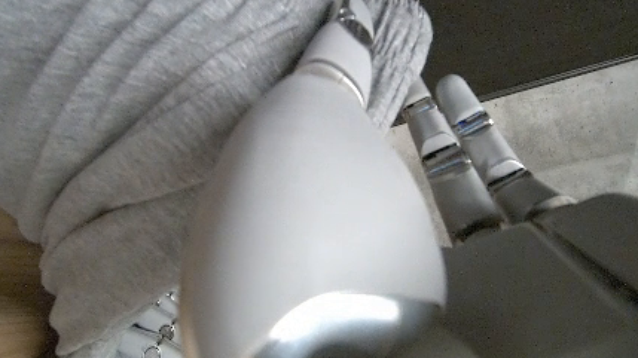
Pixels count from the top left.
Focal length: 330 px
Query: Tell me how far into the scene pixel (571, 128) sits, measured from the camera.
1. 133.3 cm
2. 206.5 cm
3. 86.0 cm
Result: 3
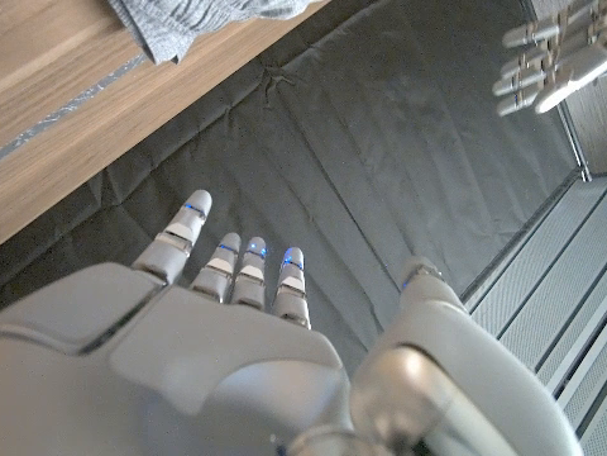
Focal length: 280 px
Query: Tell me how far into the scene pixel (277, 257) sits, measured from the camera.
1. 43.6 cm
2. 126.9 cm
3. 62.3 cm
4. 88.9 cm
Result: 3
